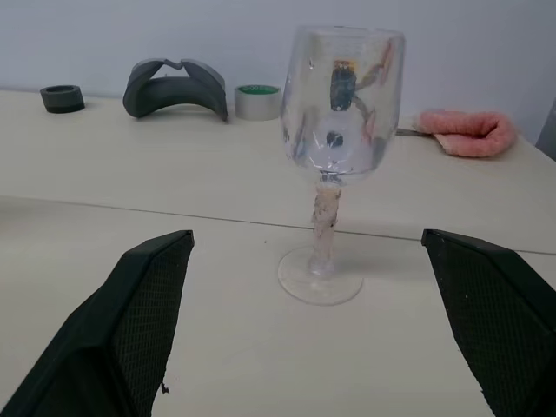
From where this photo was taken, how far away is the point at [482, 127]?
Around 499 mm.

Can you tell how far the point at [210, 112] is from the camera?
It's roughly 609 mm from the lens.

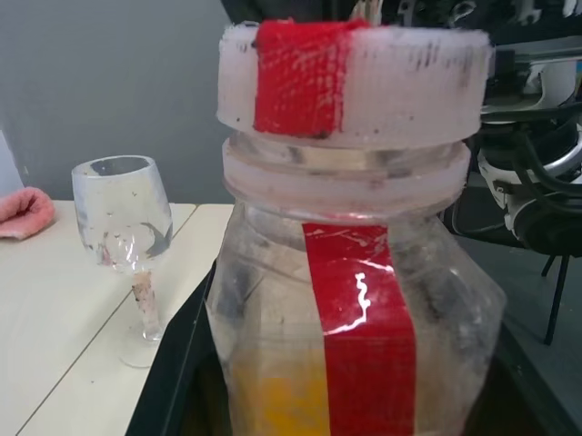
From where this photo was taken, how far away is the point at [109, 198]?
Around 241 mm.

Can you tell how far the point at [443, 200] is from the camera?
It's roughly 64 mm from the lens.

